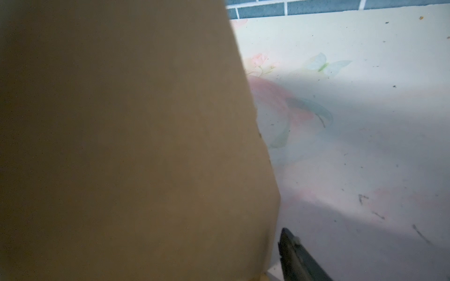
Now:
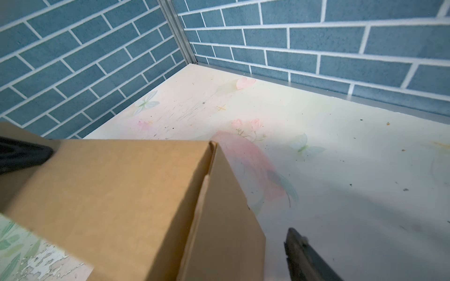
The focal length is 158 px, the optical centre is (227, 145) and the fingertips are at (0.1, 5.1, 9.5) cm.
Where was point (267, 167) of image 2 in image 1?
[284, 95]
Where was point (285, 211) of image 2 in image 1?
[319, 132]
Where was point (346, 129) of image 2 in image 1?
[371, 36]
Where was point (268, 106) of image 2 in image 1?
[268, 39]
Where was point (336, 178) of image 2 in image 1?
[374, 84]
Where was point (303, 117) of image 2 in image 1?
[315, 39]
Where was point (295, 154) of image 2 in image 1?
[315, 74]
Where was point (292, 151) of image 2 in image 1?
[311, 73]
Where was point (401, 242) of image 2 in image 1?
out of view
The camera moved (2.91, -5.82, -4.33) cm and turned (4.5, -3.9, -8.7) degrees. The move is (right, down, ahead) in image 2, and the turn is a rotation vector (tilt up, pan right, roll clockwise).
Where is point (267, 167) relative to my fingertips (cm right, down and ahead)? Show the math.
Match in image 1: (284, 95)
Lens distortion: small, but non-square pixels can throw off triangulation
Depth by eye ≈ 23.1 cm
Right of the camera ≈ 5.9 cm
Down from the camera ≈ 2.9 cm
Offset = (right, down, depth) - fingertips = (5.9, 2.9, 23.1) - (0.1, 5.1, 9.5) = (5.8, -2.2, 13.6) cm
If I closed now, would that point be between the fingertips? no
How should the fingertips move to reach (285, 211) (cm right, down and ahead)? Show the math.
Match in image 1: (319, 132)
Lens distortion: small, but non-square pixels can throw off triangulation
Depth by eye ≈ 18.7 cm
Right of the camera ≈ 6.9 cm
Down from the camera ≈ 7.2 cm
Offset = (right, down, depth) - fingertips = (6.9, 7.2, 18.7) - (0.1, 5.1, 9.5) = (6.8, 2.1, 9.2) cm
If I closed now, would that point be between the fingertips? no
